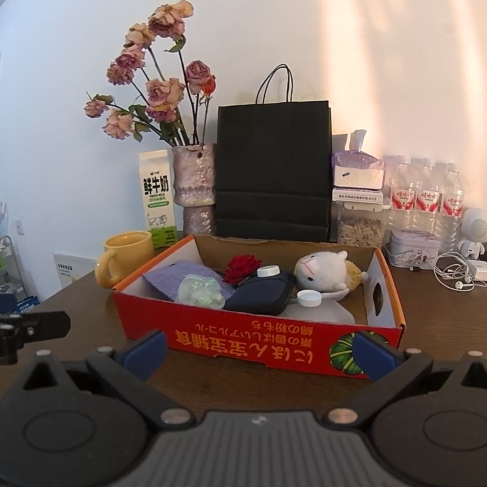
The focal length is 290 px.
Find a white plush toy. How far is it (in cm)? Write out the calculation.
Pixel: (322, 271)
Endpoints: (329, 292), (331, 252)
Size in the image = sqrt((331 - 329)**2 + (292 - 252)**2) = 40 px
Real size ~ 5.0 cm
Distance = focal length * real size / size in the image = 290 * 5.0 / 40 = 36.2 cm
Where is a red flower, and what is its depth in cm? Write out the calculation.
Pixel: (242, 267)
Endpoints: (229, 284), (251, 254)
Size in the image = sqrt((251 - 229)**2 + (284 - 254)**2) = 37 px
Real size ~ 5.3 cm
Distance = focal length * real size / size in the image = 290 * 5.3 / 37 = 41.5 cm
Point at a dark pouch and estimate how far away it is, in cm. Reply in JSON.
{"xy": [263, 296], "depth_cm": 31.3}
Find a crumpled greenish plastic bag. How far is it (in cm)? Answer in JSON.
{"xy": [202, 292], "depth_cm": 30.8}
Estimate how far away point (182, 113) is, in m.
0.635
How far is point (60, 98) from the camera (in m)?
0.805
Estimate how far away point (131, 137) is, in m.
0.777
